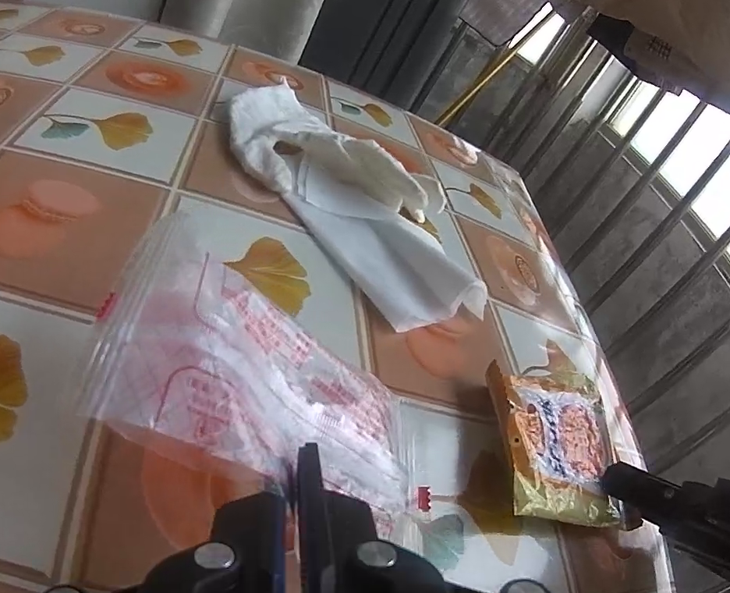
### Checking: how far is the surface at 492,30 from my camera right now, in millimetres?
about 1177 millimetres

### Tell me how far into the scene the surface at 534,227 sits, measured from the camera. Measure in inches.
about 17.7 inches

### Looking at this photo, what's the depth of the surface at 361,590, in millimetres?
about 69 millimetres

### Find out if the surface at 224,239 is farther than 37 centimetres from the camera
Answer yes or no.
no

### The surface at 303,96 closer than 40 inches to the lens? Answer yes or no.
yes

